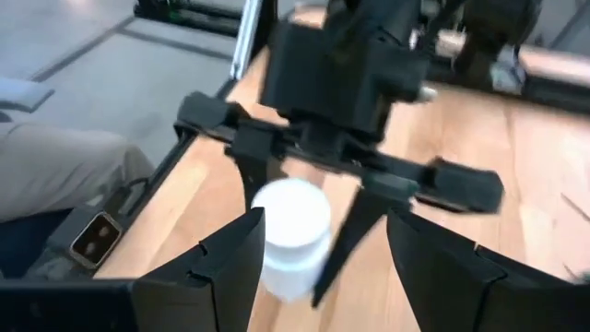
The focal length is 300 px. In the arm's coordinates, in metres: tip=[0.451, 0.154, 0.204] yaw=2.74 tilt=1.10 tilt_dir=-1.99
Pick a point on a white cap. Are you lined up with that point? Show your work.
White cap: at (293, 202)
Where the gripper would land if lowered straight down: (318, 257)
Offset right in the picture ≈ -0.011 m
Offset up in the picture ≈ 0.021 m
Picture right, in the arm's axes = (cos(yaw), sin(yaw)) = (cos(2.74), sin(2.74)) = (-0.920, 0.391)
Picture up, in the arm's axes = (-sin(yaw), cos(yaw)) = (-0.391, -0.920)
Move = offset right * picture right + offset up * picture up = -0.011 * (-0.920, 0.391) + 0.021 * (-0.391, -0.920) = (0.002, -0.024) m
Target = tip + move = (0.451, 0.154) + (0.002, -0.024) = (0.453, 0.130) m
Length of the move = sqrt(0.002^2 + (-0.024)^2) = 0.024 m
Lined up (within 0.02 m)? 0.024 >= 0.02, so no
